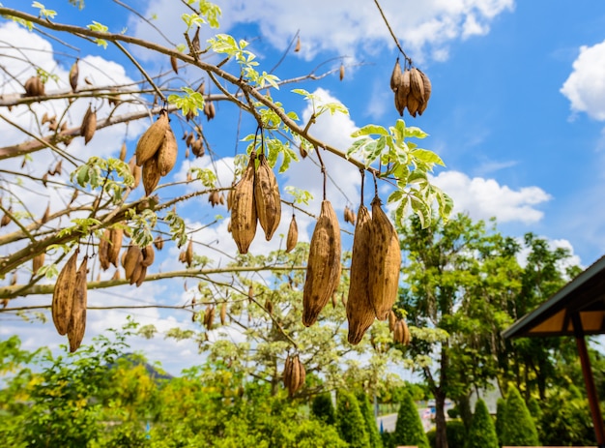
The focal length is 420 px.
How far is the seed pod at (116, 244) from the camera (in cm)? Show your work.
Edges: (118, 227), (114, 266)
True span ≈ 18.7 cm
Apparent span = √((118 - 114)² + (266 - 227)²) = 39 px
Distance from the camera = focal length × true span / apparent span = 420 × 18.7 / 39 = 201.4 cm
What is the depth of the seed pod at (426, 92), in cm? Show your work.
Edges: (421, 71), (421, 115)
True span ≈ 17.4 cm
Apparent span = 115 - 71 = 44 px
Distance from the camera = focal length × true span / apparent span = 420 × 17.4 / 44 = 166.1 cm
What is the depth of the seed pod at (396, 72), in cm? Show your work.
Edges: (399, 58), (393, 91)
True span ≈ 14.0 cm
Apparent span = √((399 - 393)² + (91 - 58)²) = 34 px
Distance from the camera = focal length × true span / apparent span = 420 × 14.0 / 34 = 172.9 cm
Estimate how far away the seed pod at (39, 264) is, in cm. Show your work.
Edges: (44, 253), (33, 275)
True span ≈ 16.6 cm
Apparent span = √((44 - 33)² + (275 - 253)²) = 25 px
Distance from the camera = focal length × true span / apparent span = 420 × 16.6 / 25 = 278.9 cm
